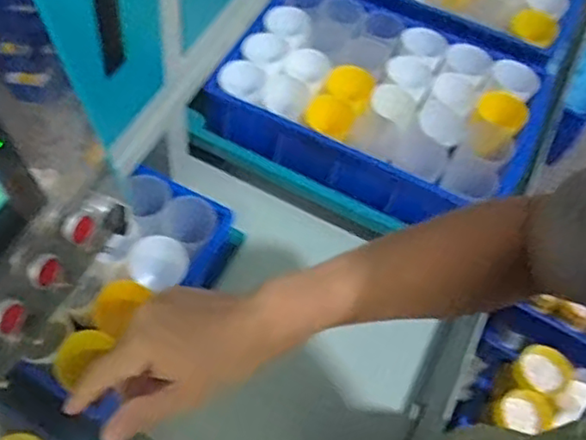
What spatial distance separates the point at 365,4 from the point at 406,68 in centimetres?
12.1

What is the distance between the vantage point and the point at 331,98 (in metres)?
0.83

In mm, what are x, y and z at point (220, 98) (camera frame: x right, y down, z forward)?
(-95, -160, 834)

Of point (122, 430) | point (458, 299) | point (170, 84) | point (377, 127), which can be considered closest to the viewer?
point (122, 430)

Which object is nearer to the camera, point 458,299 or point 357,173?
point 458,299

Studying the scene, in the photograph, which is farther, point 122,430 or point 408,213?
point 408,213

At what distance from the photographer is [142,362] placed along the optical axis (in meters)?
0.40

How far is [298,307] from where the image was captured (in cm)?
41.6

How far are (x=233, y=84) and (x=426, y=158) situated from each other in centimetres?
26.2

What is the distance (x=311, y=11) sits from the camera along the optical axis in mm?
898

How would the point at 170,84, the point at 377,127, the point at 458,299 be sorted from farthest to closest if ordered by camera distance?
the point at 377,127 → the point at 170,84 → the point at 458,299

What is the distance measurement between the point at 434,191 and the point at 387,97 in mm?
137

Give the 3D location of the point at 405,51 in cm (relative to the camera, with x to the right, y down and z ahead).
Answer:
(15.2, -23.0, 87.9)

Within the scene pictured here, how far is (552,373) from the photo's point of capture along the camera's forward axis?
0.86 meters

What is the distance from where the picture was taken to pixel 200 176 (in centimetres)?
96.2

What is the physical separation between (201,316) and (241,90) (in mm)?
482

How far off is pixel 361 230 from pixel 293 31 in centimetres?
29.2

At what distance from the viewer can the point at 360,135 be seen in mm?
800

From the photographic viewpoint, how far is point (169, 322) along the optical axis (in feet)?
1.32

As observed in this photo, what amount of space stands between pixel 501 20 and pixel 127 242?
605 mm

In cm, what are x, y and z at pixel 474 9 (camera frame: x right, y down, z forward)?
(25.9, -30.3, 93.3)

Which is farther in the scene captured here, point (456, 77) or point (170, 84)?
point (456, 77)

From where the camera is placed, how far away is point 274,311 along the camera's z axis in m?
0.41
